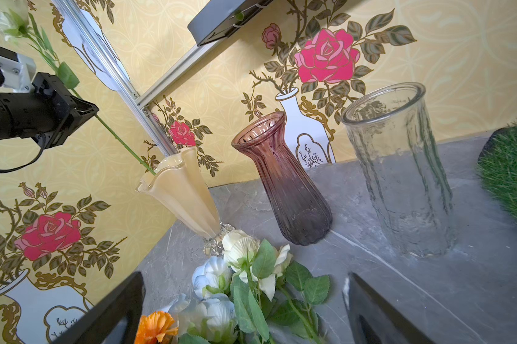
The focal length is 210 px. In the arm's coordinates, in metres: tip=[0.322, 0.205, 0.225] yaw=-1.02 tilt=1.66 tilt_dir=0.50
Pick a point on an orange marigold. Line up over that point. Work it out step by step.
Orange marigold: pixel (154, 329)
Where the gripper would land: below the picture
Gap right in the picture ≈ -0.173 m
Gap up in the picture ≈ 0.090 m
Picture right, in the arm's axes = (cos(yaw), sin(yaw)) = (cos(-1.02), sin(-1.02)) = (0.523, -0.852)
Picture up, in the arm's axes = (-sin(yaw), cos(yaw)) = (0.852, 0.523)
Move = gap right * picture right + gap up * picture up = -0.173 * (0.523, -0.852) + 0.090 * (0.852, 0.523) = (-0.014, 0.194) m
Goal = tip + move = (0.322, 0.205) + (-0.014, 0.194) = (0.308, 0.399) m
Length of the move = sqrt((-0.014)^2 + 0.194^2) = 0.195 m
Lined up to begin with (within 0.02 m)? 0.195 >= 0.02, so no
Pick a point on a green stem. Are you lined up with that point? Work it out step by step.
Green stem: pixel (302, 317)
Where the gripper would land: below the picture
Gap right in the picture ≈ -0.023 m
Gap up in the picture ≈ 0.117 m
Picture right, in the arm's axes = (cos(yaw), sin(yaw)) = (cos(-1.02), sin(-1.02)) = (0.523, -0.852)
Picture up, in the arm's axes = (-sin(yaw), cos(yaw)) = (0.852, 0.523)
Move = gap right * picture right + gap up * picture up = -0.023 * (0.523, -0.852) + 0.117 * (0.852, 0.523) = (0.088, 0.081) m
Goal = tip + move = (0.322, 0.205) + (0.088, 0.081) = (0.410, 0.286) m
Length of the move = sqrt(0.088^2 + 0.081^2) = 0.120 m
Lined up (within 0.02 m)? 0.120 >= 0.02, so no
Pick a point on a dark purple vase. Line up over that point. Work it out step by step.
Dark purple vase: pixel (298, 201)
Where the gripper would land: below the picture
Gap right in the picture ≈ 0.036 m
Gap up in the picture ≈ 0.233 m
Picture right, in the arm's axes = (cos(yaw), sin(yaw)) = (cos(-1.02), sin(-1.02)) = (0.523, -0.852)
Picture up, in the arm's axes = (-sin(yaw), cos(yaw)) = (0.852, 0.523)
Move = gap right * picture right + gap up * picture up = 0.036 * (0.523, -0.852) + 0.233 * (0.852, 0.523) = (0.217, 0.091) m
Goal = tip + move = (0.322, 0.205) + (0.217, 0.091) = (0.539, 0.296) m
Length of the move = sqrt(0.217^2 + 0.091^2) = 0.235 m
Lined up to begin with (within 0.02 m)? 0.235 >= 0.02, so no
